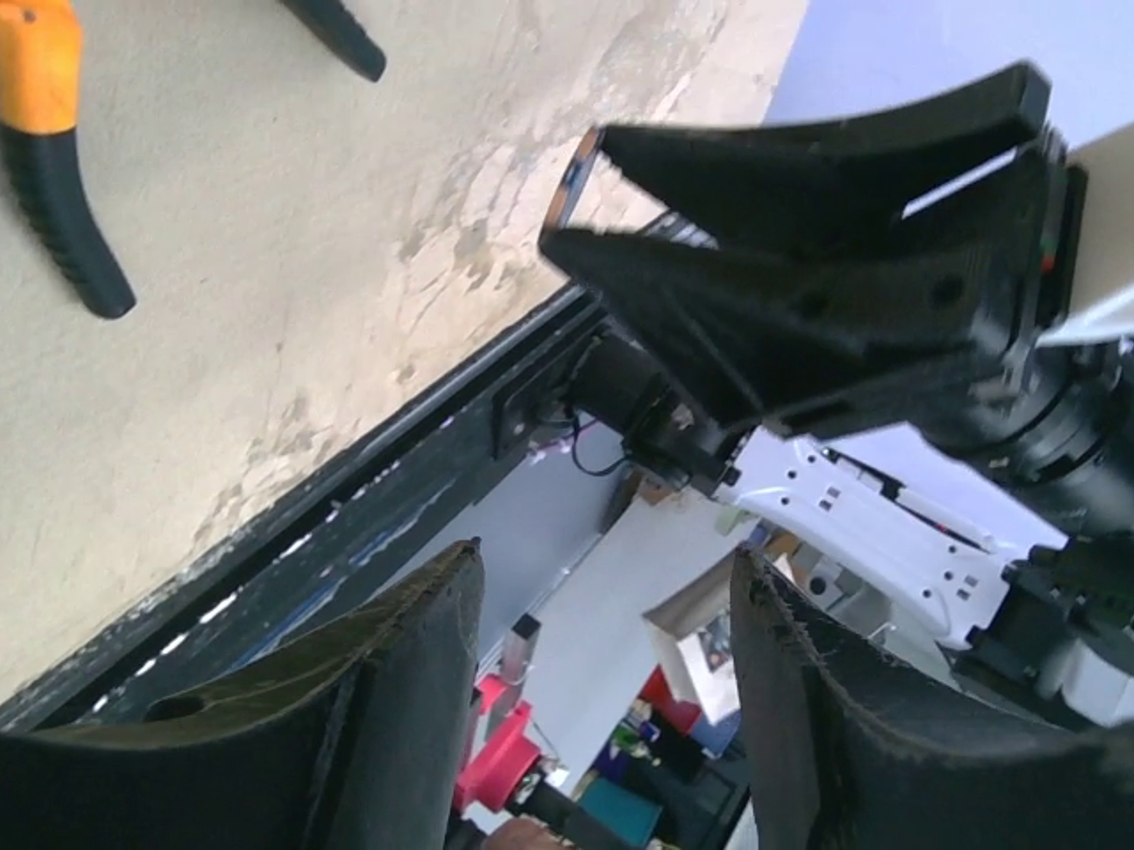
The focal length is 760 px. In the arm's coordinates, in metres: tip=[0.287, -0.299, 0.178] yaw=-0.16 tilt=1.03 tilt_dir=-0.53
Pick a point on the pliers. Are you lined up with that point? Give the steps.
Pliers: pixel (43, 119)
Where the gripper would land if lowered vertically: (64, 204)
Offset right in the image ≈ 0.010 m (as if seen from straight overhead; perspective puts the point's pixel left of the landing spot)
Offset up in the image ≈ 0.020 m
Image right, in the arm's axes = (cos(yaw), sin(yaw)) = (cos(-0.16), sin(-0.16)) = (0.987, -0.159)
Image up, in the arm's axes = (-sin(yaw), cos(yaw)) = (0.159, 0.987)
Move = offset right × image right + offset up × image up = 0.010 × (0.987, -0.159) + 0.020 × (0.159, 0.987) = (0.013, 0.018) m
New position = tip + move = (0.287, -0.299) + (0.013, 0.018) = (0.300, -0.281) m
Distance to move = √(0.013² + 0.018²) = 0.022 m
Lined up (within 0.02 m)? 0.022 ≥ 0.02, so no
